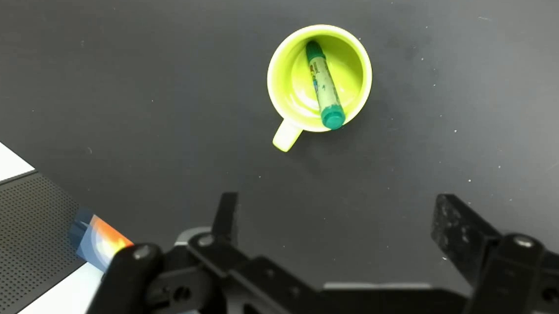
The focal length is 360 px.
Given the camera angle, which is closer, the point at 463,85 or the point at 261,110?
the point at 463,85

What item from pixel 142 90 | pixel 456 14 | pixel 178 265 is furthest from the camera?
pixel 142 90

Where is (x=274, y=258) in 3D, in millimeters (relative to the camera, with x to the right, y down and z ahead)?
(-7, 130, 460)

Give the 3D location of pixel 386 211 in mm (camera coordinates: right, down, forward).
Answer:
(123, 62, 415)

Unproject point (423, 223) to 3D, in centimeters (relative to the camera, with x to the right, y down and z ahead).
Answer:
(16.2, 7.5, 41.0)

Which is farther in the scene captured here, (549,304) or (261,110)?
(261,110)

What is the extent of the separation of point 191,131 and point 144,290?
360mm

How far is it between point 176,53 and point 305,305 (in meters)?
0.39

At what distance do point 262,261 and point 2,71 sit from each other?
53.9 cm

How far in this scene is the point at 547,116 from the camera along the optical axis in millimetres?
361

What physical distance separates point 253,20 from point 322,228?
0.25m

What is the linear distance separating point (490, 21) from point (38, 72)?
0.52 m

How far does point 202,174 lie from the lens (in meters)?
0.45

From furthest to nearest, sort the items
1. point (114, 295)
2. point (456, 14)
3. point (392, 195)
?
point (392, 195) > point (456, 14) > point (114, 295)

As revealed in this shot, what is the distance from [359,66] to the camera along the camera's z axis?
0.35 m

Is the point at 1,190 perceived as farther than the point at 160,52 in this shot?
Yes

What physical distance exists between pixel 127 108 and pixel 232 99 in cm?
13.9

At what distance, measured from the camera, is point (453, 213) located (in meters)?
0.14

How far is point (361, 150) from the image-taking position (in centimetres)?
40.4

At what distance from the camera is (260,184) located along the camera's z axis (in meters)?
0.44

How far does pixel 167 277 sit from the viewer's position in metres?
0.11

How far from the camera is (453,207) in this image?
0.476 feet

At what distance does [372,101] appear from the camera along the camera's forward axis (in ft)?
1.28
